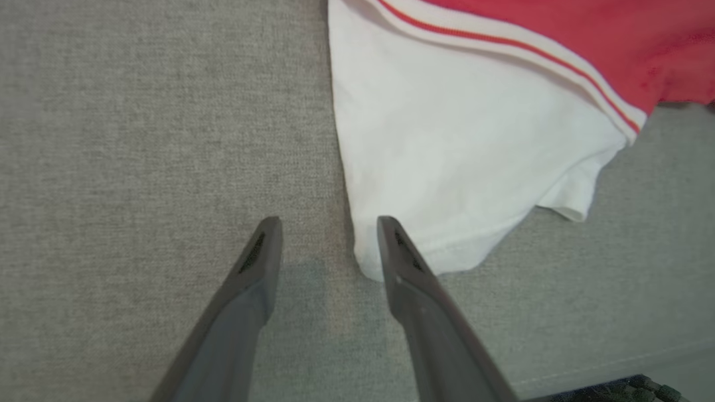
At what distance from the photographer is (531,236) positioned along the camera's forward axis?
15.2 cm

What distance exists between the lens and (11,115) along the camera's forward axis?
4.07 inches

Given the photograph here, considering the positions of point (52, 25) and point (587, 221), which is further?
point (587, 221)

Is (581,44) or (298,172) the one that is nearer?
(298,172)

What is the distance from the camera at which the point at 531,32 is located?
0.144 metres

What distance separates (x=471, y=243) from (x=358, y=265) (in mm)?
44

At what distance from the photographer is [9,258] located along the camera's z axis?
0.327 feet

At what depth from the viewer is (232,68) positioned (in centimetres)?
12.4

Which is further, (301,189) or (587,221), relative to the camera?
(587,221)

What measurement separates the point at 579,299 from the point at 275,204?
14.6 centimetres

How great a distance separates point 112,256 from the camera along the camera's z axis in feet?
0.356

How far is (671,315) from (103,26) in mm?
290

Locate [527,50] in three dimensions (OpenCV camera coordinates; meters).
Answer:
(0.072, -0.064, 0.140)

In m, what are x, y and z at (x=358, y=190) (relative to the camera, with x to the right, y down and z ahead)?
(0.000, -0.004, 0.124)

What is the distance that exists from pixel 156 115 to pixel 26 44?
0.055m

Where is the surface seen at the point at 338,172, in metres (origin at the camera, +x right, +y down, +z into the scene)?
(-0.008, -0.012, 0.131)

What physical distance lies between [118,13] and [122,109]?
39 mm

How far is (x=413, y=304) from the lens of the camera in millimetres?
81

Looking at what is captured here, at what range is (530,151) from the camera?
13.7 cm

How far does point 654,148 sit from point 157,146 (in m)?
0.238

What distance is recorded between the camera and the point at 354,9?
0.433ft
